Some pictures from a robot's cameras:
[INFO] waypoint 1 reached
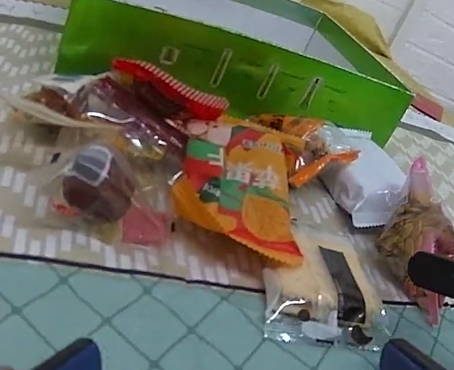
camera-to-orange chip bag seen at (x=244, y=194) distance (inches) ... 10.0
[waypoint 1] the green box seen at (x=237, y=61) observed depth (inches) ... 13.4
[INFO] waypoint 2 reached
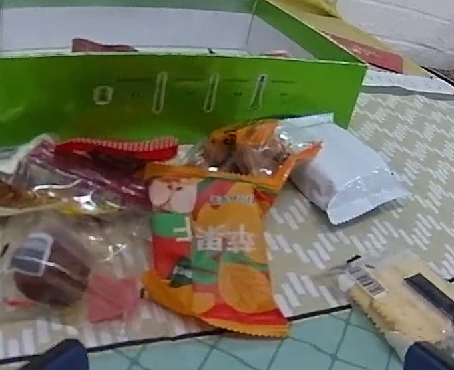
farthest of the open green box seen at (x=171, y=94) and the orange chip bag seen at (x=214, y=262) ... open green box
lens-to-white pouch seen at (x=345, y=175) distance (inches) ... 12.3
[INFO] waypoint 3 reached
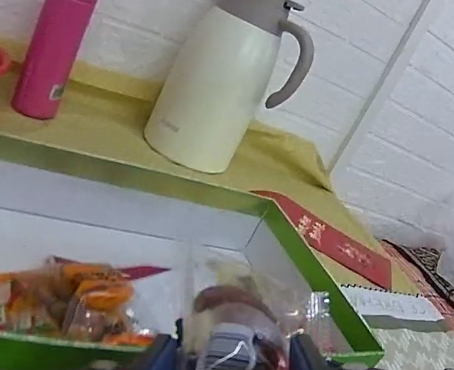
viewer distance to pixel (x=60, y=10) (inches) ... 21.3
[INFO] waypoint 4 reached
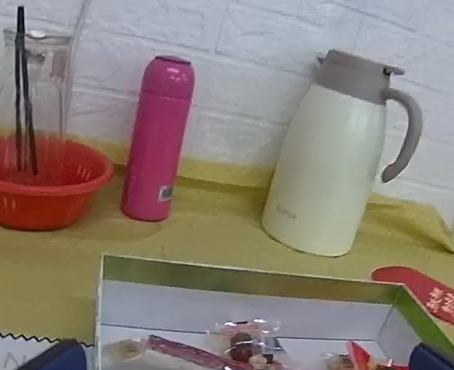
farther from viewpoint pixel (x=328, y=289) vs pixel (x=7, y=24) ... pixel (x=7, y=24)
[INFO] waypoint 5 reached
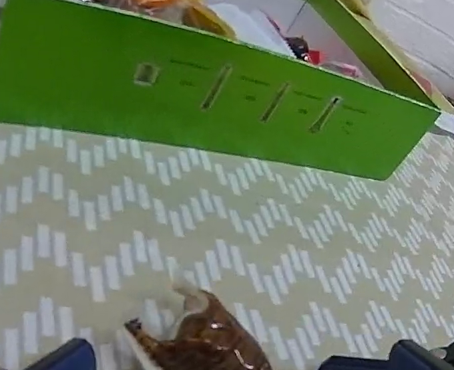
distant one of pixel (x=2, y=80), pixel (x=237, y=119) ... pixel (x=237, y=119)
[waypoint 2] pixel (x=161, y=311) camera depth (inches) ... 8.8
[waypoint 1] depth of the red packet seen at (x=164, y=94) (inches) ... 10.8
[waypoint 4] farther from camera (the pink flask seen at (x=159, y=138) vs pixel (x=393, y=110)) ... pixel (x=393, y=110)
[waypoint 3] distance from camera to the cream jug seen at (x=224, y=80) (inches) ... 24.9
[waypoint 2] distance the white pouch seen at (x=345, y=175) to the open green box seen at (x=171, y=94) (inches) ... 4.9
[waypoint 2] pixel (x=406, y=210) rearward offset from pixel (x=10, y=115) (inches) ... 1.9
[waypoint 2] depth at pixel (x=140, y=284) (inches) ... 9.1
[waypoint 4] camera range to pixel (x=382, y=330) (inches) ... 18.0
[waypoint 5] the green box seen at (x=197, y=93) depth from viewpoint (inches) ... 9.8
